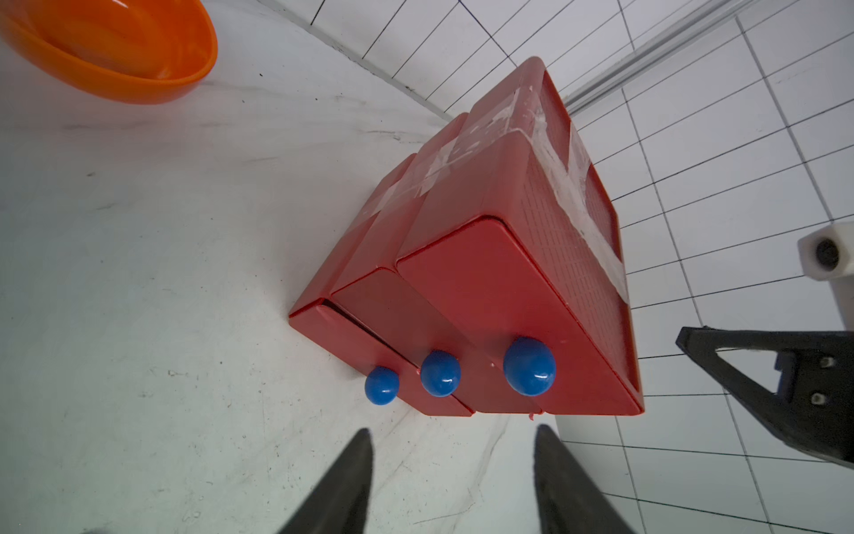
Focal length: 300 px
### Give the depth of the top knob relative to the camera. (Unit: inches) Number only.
6.7

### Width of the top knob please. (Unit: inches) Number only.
1.2

